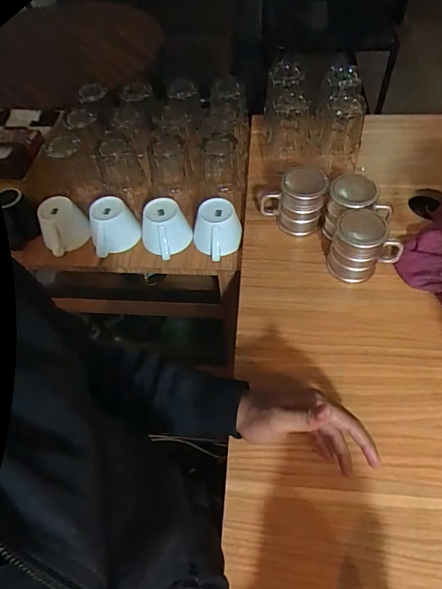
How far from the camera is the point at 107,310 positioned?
85.0cm

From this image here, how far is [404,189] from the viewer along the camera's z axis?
750mm

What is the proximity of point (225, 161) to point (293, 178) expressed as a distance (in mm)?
131

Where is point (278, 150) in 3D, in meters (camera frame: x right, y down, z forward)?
(0.110, -0.278, 0.790)

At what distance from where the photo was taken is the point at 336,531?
45.3 cm

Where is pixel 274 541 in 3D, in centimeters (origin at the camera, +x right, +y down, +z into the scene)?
(5.8, 27.1, 45.1)

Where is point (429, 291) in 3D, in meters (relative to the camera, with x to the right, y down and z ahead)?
(0.310, -0.005, 0.611)

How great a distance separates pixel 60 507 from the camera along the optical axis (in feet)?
0.648

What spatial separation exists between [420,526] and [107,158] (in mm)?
697

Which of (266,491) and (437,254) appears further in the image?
(437,254)

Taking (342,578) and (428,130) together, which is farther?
(428,130)

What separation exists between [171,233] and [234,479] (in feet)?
1.333

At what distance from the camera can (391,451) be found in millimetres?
496

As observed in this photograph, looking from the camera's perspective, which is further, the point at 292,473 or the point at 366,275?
the point at 366,275

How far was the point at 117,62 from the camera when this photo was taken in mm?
991

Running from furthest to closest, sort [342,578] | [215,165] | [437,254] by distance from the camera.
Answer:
[215,165], [437,254], [342,578]

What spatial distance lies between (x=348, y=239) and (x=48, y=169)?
0.571 meters

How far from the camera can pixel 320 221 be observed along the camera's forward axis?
712 millimetres

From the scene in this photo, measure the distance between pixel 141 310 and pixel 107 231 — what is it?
20.0 cm

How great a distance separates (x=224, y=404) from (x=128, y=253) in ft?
1.240

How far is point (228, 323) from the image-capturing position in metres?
0.854

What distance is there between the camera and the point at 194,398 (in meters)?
0.458

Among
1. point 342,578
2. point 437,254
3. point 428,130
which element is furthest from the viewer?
point 428,130
